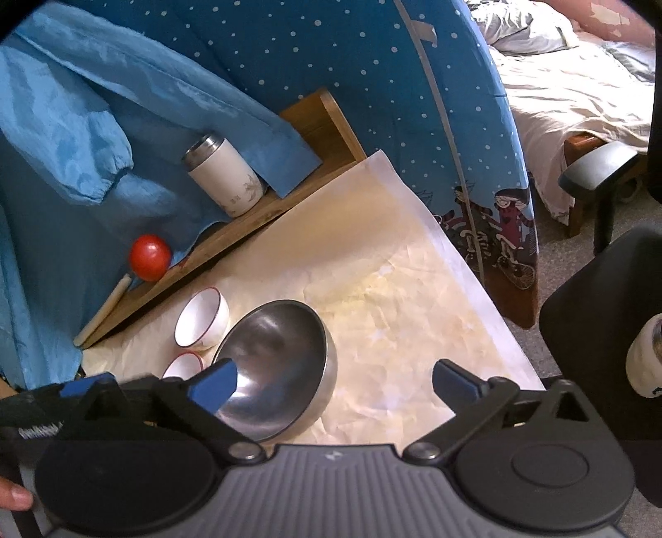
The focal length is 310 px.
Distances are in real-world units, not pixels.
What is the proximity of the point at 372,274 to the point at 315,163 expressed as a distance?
0.504ft

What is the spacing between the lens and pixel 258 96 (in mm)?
357

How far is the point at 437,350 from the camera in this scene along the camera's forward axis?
209 millimetres

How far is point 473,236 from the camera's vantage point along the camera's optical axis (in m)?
0.534

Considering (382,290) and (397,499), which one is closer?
(397,499)

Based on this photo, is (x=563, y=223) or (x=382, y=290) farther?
(x=563, y=223)

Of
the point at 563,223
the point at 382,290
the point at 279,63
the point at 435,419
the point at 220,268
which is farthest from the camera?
the point at 563,223

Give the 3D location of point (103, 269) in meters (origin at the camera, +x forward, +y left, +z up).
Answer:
(0.461, 0.438, 0.034)

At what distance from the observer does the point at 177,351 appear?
40.4cm

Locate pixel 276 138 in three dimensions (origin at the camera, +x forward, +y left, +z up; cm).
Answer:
(35.2, 7.4, 18.9)

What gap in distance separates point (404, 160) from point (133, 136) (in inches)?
16.43

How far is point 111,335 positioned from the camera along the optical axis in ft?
1.739

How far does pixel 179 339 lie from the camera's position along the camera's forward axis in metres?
0.361

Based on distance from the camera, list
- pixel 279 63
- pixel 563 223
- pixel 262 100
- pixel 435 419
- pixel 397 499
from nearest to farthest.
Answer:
pixel 397 499 < pixel 435 419 < pixel 279 63 < pixel 262 100 < pixel 563 223

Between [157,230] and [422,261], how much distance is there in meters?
0.391

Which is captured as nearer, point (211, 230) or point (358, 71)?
point (358, 71)

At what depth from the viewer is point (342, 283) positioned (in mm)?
305

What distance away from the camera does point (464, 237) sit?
21.55 inches

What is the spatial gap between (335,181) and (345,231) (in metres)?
0.054

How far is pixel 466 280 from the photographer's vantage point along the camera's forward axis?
9.07 inches

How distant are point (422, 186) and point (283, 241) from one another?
0.270 m

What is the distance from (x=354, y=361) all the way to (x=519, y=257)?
434 millimetres

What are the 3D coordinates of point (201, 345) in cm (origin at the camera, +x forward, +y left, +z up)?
(33.3, 15.7, -6.8)
